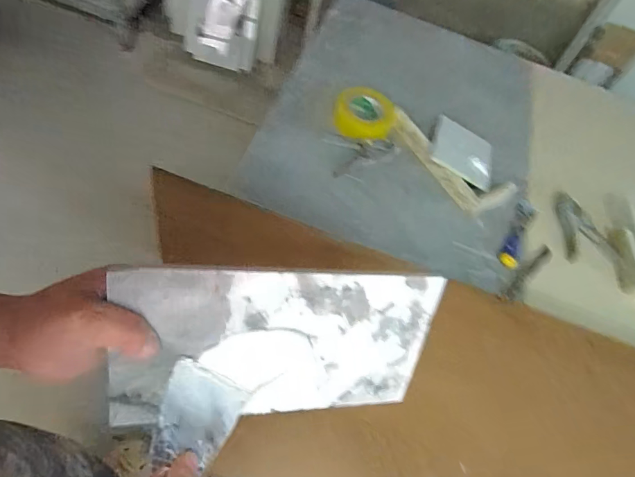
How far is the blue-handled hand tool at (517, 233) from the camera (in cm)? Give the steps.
Opposite edges: (528, 200), (505, 267)
True size across the line of sight ≈ 14.2 cm
Size in the image = √((528 − 505)² + (267 − 200)²) = 71 px
Focal length ≈ 400 px
Depth = focal length × true size ÷ size in the image = 400 × 14.2 ÷ 71 = 80.0 cm
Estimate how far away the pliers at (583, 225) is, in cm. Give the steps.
Opposite edges: (564, 191), (594, 244)
True size across the line of sight ≈ 12.6 cm
Size in the image = √((594 − 564)² + (244 − 191)²) = 61 px
Depth = focal length × true size ÷ size in the image = 400 × 12.6 ÷ 61 = 82.6 cm
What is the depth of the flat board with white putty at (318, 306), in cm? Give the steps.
Opposite edges: (107, 296), (442, 296)
True size across the line of sight ≈ 28.8 cm
Size in the image = 442 − 107 = 335 px
Depth = focal length × true size ÷ size in the image = 400 × 28.8 ÷ 335 = 34.4 cm
